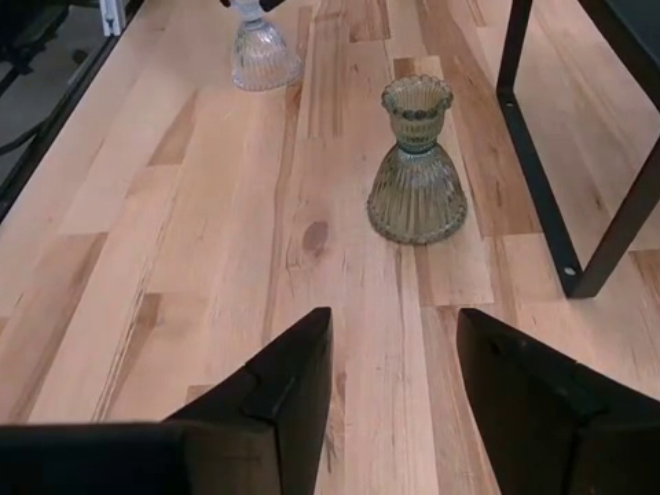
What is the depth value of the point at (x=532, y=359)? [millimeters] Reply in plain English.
Relative to the camera, the point at (x=532, y=359) sits at a depth of 74 millimeters.
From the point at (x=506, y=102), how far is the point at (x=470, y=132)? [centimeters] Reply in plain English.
The distance separating the point at (x=506, y=102) and the point at (x=470, y=132) is roughly 4.8 centimeters.
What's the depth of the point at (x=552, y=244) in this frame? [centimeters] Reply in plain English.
The depth of the point at (x=552, y=244) is 27.6 centimeters.
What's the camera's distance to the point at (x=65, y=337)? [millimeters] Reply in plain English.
Seen from the camera, the point at (x=65, y=337) lies at a depth of 288 millimeters.
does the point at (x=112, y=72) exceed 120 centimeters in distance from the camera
No
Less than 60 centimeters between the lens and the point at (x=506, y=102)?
Yes
